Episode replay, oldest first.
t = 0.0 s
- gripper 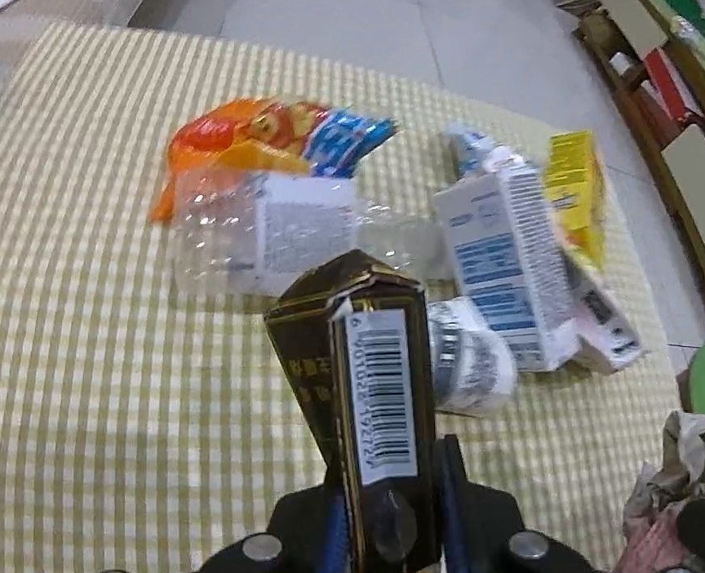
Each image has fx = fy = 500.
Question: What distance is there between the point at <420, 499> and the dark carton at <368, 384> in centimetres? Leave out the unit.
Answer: 2.6

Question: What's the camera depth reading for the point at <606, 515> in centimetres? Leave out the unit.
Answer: 26.7

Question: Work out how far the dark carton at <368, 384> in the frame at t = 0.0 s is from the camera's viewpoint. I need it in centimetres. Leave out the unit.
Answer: 9.1

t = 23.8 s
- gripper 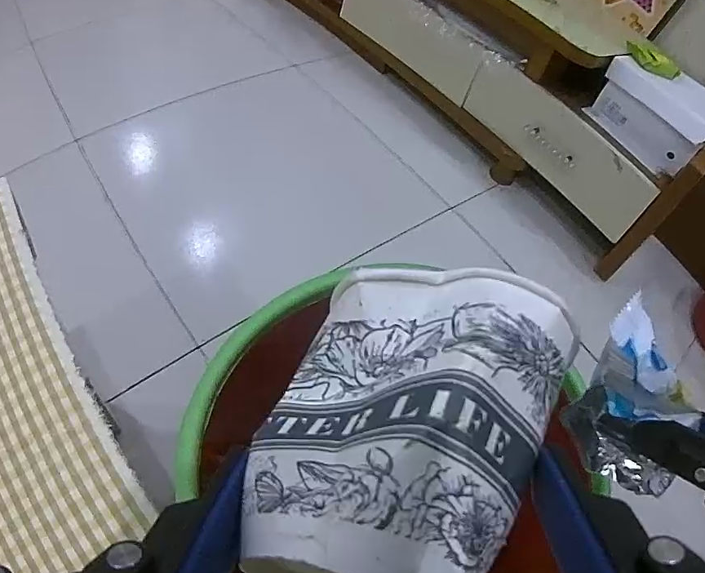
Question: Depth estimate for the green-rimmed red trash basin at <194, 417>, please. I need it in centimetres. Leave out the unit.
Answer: 23.1

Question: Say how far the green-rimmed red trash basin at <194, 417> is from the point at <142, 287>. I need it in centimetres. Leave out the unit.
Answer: 63.3

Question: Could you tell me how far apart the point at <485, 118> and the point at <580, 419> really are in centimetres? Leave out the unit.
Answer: 103.0

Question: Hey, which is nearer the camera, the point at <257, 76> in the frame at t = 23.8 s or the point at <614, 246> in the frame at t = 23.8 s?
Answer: point at <614, 246> in the frame at t = 23.8 s

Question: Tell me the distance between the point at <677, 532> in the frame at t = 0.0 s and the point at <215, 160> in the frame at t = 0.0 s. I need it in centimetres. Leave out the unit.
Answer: 28.2

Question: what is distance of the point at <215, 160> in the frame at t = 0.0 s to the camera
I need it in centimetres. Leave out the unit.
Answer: 26.9

